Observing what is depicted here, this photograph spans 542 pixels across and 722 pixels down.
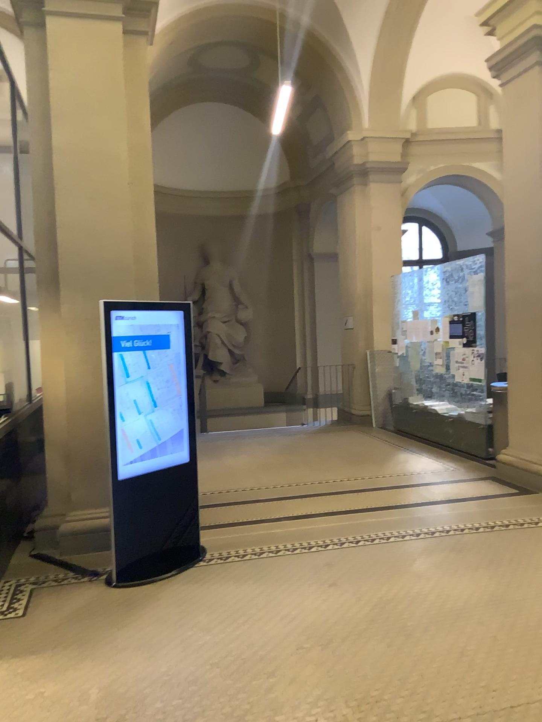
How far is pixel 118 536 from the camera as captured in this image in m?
3.70

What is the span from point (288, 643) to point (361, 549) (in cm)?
136

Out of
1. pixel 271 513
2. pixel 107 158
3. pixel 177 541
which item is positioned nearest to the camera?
pixel 177 541

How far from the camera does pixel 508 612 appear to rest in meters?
3.23

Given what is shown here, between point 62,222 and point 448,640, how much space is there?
12.1ft

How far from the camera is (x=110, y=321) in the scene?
3.83 metres

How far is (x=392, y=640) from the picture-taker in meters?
2.98

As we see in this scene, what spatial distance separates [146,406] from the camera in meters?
4.09

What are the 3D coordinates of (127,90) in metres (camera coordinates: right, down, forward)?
(-1.08, -1.99, 4.52)

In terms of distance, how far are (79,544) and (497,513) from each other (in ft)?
10.6

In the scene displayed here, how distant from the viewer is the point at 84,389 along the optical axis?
4402 millimetres

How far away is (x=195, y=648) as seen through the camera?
297 cm

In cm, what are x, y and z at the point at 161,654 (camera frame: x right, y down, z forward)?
(-54, 148, 293)

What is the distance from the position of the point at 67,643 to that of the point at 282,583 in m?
1.28

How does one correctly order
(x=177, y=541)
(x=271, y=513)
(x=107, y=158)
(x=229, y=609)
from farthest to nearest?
(x=271, y=513) → (x=107, y=158) → (x=177, y=541) → (x=229, y=609)

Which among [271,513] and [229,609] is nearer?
[229,609]

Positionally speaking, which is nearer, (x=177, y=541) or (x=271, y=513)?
(x=177, y=541)

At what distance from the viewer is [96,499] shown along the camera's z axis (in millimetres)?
4508

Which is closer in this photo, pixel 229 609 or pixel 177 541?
pixel 229 609

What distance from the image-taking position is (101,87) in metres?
4.44

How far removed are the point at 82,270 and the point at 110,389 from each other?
1.08 metres

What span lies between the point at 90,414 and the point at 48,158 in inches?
75.1

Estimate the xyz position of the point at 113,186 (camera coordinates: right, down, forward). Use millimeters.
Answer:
(-1181, -1258, 4496)
